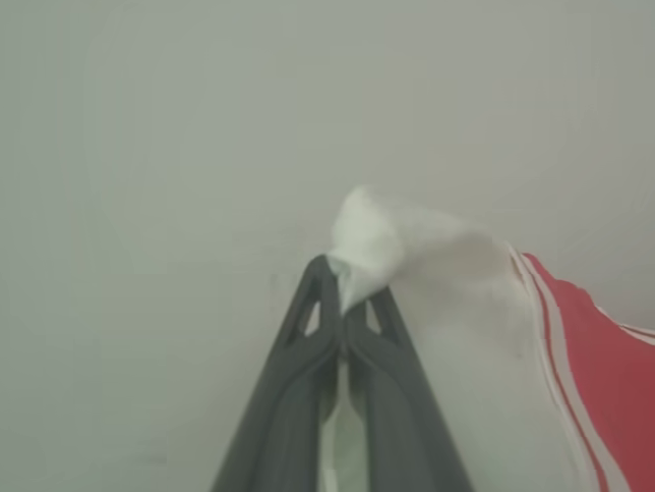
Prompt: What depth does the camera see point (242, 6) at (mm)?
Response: Maybe 285 millimetres.

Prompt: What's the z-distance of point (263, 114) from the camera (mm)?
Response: Somewhere near 296 millimetres.

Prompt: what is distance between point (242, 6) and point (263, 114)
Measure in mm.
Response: Just about 62 millimetres.

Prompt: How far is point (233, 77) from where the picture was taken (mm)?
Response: About 289 millimetres from the camera.

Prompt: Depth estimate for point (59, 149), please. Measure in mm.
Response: Maybe 276 millimetres.

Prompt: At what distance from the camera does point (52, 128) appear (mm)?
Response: That's 274 millimetres.

